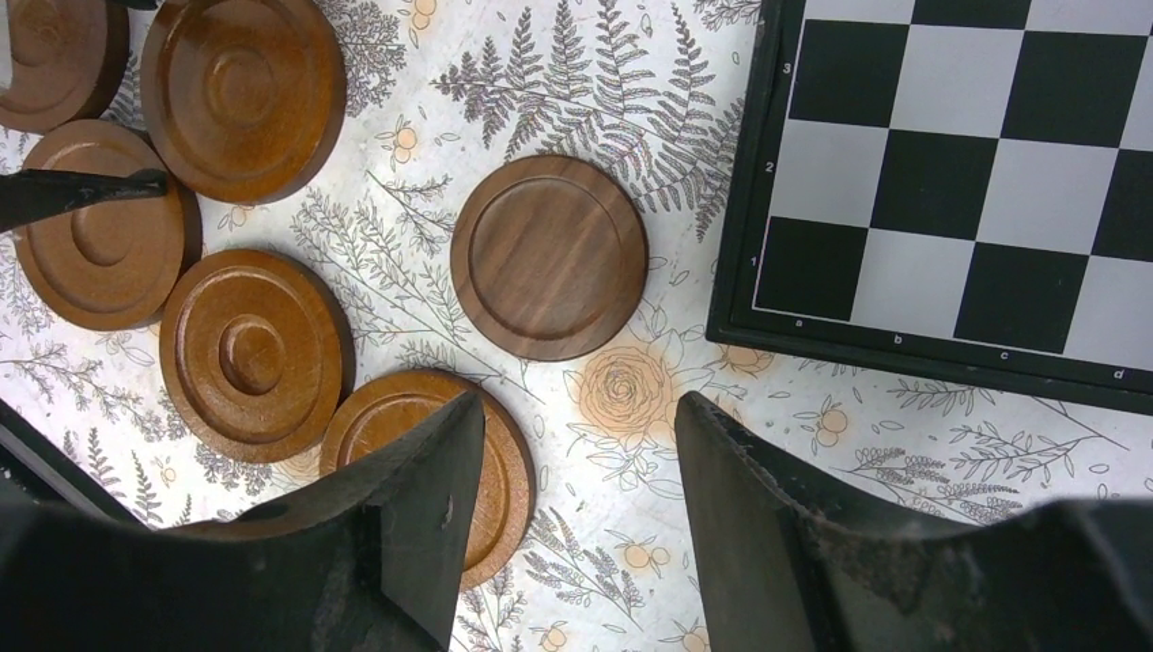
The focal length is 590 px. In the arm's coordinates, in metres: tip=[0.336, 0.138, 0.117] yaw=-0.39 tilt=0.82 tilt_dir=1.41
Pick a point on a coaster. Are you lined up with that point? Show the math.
Coaster: at (549, 245)
Spot straight below the gripper: (641, 352)
Gap right in the image: about -0.039 m
Gap up in the image: about 0.048 m
Image right, in the arm's axes = (cos(yaw), sin(yaw)) = (cos(-0.39), sin(-0.39)) = (0.925, -0.380)
Image up, in the arm's axes = (-sin(yaw), cos(yaw)) = (0.380, 0.925)
Move = gap right * image right + gap up * image up = -0.039 * (0.925, -0.380) + 0.048 * (0.380, 0.925) = (-0.018, 0.059) m
Target = tip + move = (0.336, 0.138) + (-0.018, 0.059) = (0.318, 0.197) m
Length of the move = sqrt((-0.018)^2 + 0.059^2) = 0.062 m
Lined up (within 0.02 m)? 0.062 >= 0.02, so no
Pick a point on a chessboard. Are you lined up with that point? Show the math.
Chessboard: at (938, 237)
Spot straight below the gripper: (641, 352)
Gap right in the image: about 0.109 m
Gap up in the image: about 0.047 m
Image right, in the arm's axes = (cos(yaw), sin(yaw)) = (cos(-0.39), sin(-0.39)) = (0.925, -0.380)
Image up, in the arm's axes = (-sin(yaw), cos(yaw)) = (0.380, 0.925)
Move = gap right * image right + gap up * image up = 0.109 * (0.925, -0.380) + 0.047 * (0.380, 0.925) = (0.119, 0.002) m
Target = tip + move = (0.336, 0.138) + (0.119, 0.002) = (0.455, 0.140) m
Length of the move = sqrt(0.119^2 + 0.002^2) = 0.119 m
Lined up (within 0.02 m)? 0.119 >= 0.02, so no
